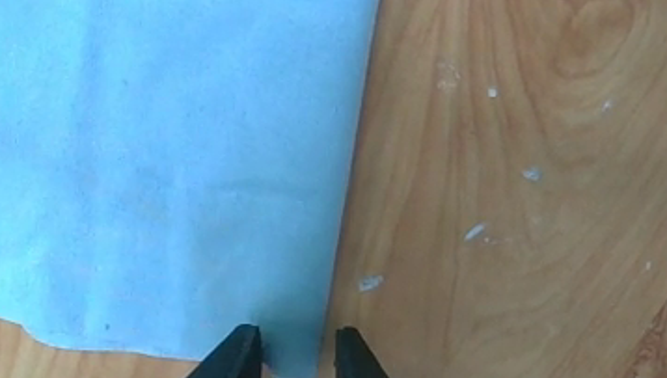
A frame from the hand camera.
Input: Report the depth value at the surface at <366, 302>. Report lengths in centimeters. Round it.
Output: 15 cm.
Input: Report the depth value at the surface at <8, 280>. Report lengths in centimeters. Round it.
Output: 15 cm.
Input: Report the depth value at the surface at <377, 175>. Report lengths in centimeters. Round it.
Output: 14 cm.
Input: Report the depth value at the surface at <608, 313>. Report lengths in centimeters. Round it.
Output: 15 cm.
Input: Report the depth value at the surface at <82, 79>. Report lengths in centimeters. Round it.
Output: 14 cm.
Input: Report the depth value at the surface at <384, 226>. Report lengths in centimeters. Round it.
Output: 14 cm.
